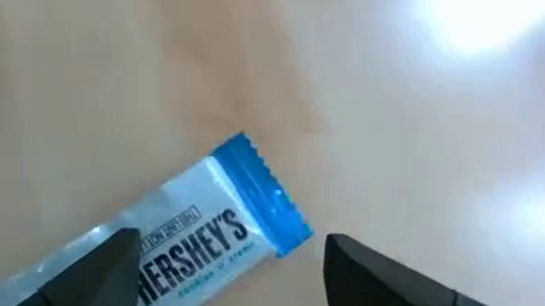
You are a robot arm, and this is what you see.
Looking through the camera, the blue-and-white candy seen at (172,262) is about 10.0 centimetres away.
The point at (215,145) sits 12.1 centimetres from the camera.
The depth of the point at (134,0) is 12.8 centimetres.
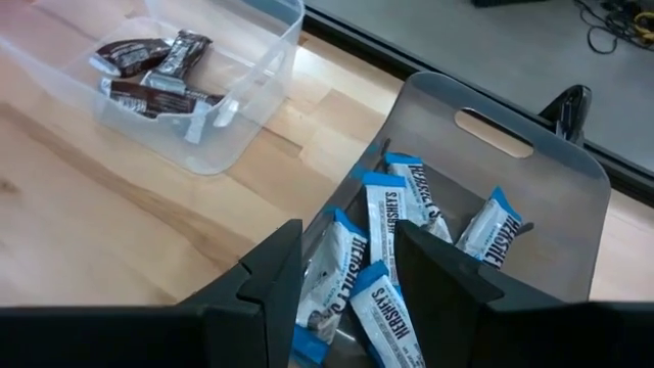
Looking through the camera, the point at (460,63) is about 165.8 centimetres away.
The grey bin seen at (572,204) sits 22.3 centimetres from the camera.
The depth of the point at (578,141) is 28.6 centimetres.
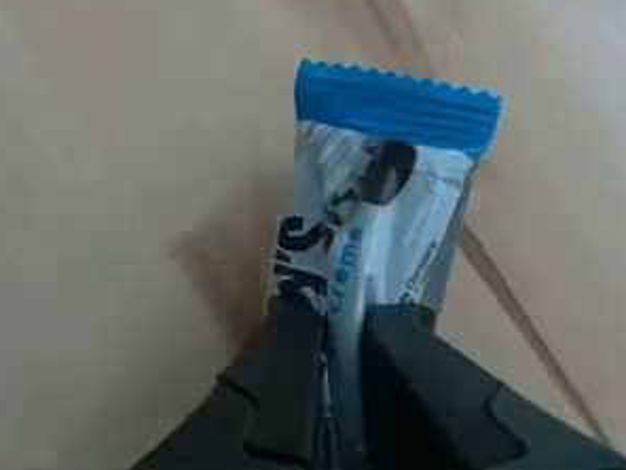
Looking through the camera, the point at (574,210) is about 13.3 centimetres away.
The point at (130,420) sits 11.3 centimetres from the camera.
The depth of the blue-and-white candy bar seen at (369,223) is 10.3 centimetres.
